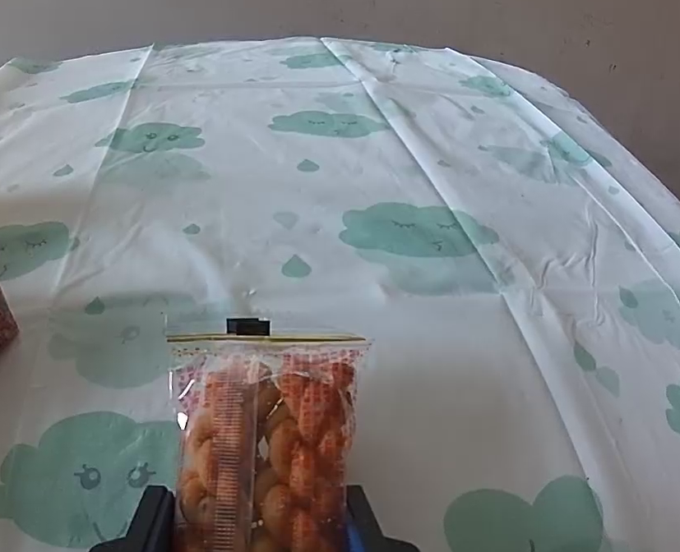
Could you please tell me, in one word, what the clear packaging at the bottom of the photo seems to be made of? Plastic
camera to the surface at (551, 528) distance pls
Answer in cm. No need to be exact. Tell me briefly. The scene depth at the surface at (551, 528) is 12 cm.
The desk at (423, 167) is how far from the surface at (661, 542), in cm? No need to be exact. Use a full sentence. A string stretched from the surface at (661, 542) to the desk at (423, 167) would measure 22 cm.
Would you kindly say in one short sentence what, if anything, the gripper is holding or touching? The gripper appears to be holding a clear packet of orange-brown, rounded snacks between its dark jaws.
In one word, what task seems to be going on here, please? Grasping
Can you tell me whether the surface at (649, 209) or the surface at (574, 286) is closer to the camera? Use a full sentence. Of the surface at (649, 209) and the surface at (574, 286), nearest the camera position is the surface at (574, 286).
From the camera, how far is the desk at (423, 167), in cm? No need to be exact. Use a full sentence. The distance between the lens and the desk at (423, 167) is 28 cm.
